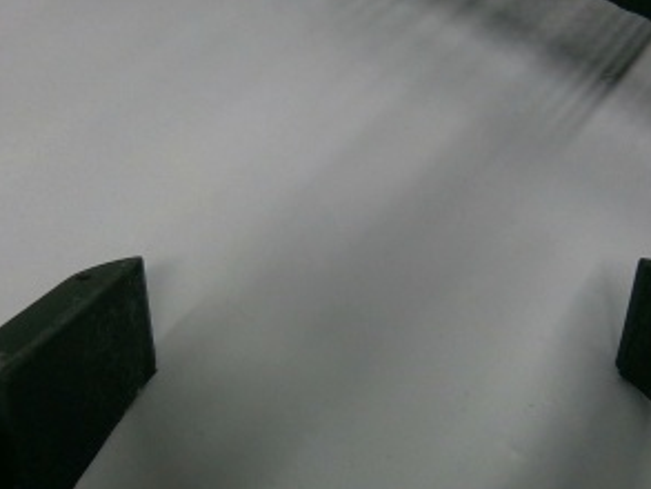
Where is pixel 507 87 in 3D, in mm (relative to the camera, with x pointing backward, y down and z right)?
(-153, -51, 59)

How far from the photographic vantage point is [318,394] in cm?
11.4

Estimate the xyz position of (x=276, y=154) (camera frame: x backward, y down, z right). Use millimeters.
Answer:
(-145, -27, -14)

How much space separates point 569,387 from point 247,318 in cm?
8.0

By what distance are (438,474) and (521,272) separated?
55 mm

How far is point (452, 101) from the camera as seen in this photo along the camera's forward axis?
151 millimetres

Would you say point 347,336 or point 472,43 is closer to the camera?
point 347,336

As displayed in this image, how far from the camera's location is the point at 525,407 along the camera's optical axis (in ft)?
0.364

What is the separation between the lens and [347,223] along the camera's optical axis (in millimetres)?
134

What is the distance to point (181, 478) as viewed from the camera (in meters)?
0.107

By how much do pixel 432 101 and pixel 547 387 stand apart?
3.57 inches

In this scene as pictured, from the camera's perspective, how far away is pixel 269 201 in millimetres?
138

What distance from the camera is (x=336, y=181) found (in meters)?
0.140

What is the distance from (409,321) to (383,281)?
13 millimetres

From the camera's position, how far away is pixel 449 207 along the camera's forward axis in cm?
13.5

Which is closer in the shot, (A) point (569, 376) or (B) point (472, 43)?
(A) point (569, 376)

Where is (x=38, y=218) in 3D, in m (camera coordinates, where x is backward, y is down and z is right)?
(-0.138, -0.007, -0.080)

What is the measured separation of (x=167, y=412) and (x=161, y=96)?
99mm

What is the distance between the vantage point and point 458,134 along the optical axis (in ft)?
0.479
